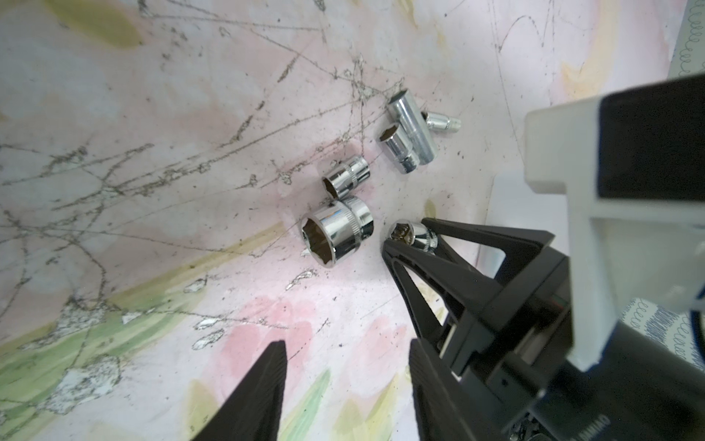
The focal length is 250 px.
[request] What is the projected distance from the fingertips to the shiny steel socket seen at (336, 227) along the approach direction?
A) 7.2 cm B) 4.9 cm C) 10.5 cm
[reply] B
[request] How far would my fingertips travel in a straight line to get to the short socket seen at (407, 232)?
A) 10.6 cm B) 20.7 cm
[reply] A
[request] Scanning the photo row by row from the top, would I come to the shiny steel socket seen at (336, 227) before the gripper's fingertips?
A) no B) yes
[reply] B
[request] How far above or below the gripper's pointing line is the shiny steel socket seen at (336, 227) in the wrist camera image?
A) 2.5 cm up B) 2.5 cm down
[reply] A
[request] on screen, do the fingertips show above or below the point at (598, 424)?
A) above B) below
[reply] A
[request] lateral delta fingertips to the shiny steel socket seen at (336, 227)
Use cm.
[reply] 0.6 cm to the left
